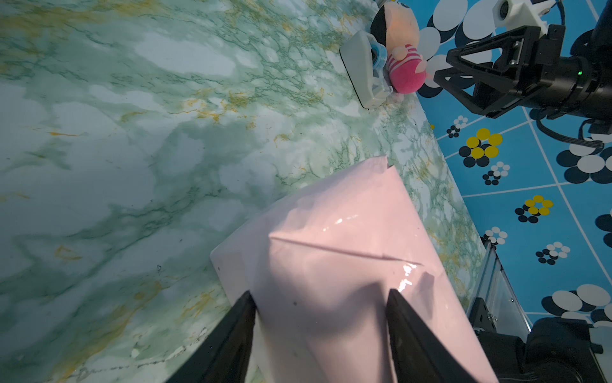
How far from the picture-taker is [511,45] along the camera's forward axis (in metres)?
0.247

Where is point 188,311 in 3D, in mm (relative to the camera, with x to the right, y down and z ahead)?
(-92, 88, 151)

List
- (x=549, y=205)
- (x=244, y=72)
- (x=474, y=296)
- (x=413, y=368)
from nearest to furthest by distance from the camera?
1. (x=413, y=368)
2. (x=244, y=72)
3. (x=474, y=296)
4. (x=549, y=205)

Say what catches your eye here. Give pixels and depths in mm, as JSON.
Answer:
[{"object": "paper", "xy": [331, 215], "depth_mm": 87}]

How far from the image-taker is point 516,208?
0.532 m

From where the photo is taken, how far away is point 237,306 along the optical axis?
8.0cm

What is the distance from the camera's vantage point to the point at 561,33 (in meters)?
0.227

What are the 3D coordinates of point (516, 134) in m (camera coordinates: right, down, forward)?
(0.464, -0.094, 0.506)

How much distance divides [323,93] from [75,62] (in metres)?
0.252

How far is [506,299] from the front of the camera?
20.31 inches

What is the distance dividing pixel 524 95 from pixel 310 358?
33.6 cm

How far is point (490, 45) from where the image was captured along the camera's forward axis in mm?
255

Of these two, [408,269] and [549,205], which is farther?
[549,205]

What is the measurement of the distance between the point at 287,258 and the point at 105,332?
138mm

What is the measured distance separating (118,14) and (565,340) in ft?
1.951

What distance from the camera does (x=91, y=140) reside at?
0.146 m

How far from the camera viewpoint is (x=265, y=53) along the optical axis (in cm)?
27.5

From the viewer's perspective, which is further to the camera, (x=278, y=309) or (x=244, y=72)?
(x=244, y=72)
